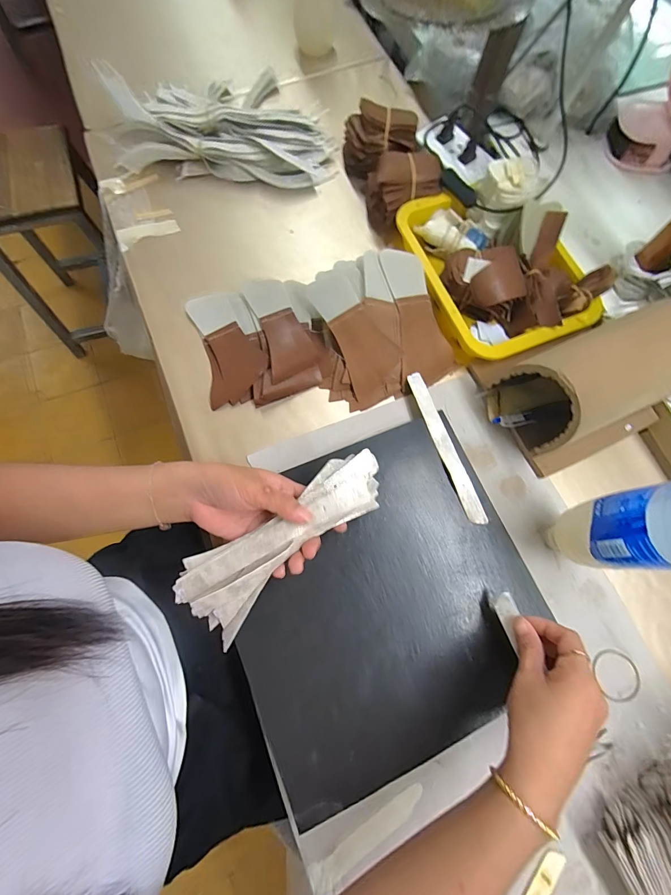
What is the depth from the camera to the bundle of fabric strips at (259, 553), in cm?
33.4
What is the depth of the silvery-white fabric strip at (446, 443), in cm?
43.2
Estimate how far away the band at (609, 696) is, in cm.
38.9
